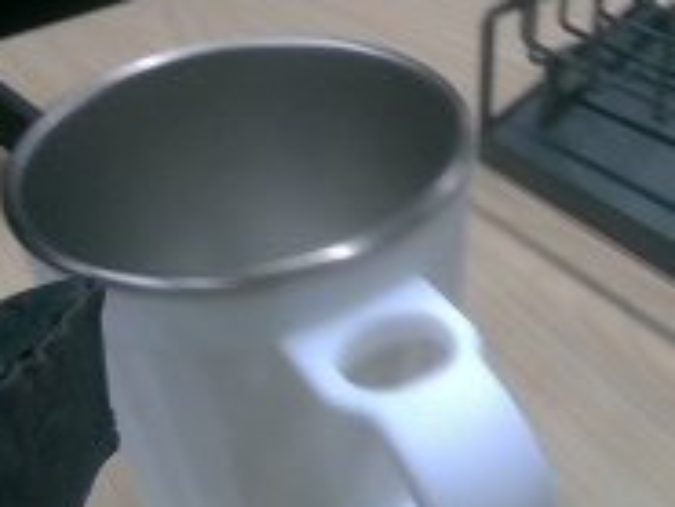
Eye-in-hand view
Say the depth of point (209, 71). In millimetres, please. 178 millimetres
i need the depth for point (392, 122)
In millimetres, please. 167 millimetres
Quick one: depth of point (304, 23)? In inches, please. 17.4 inches
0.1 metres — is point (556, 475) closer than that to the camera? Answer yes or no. No
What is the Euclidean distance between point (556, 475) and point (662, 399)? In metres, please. 0.041 metres
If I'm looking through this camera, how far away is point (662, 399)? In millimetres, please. 220 millimetres
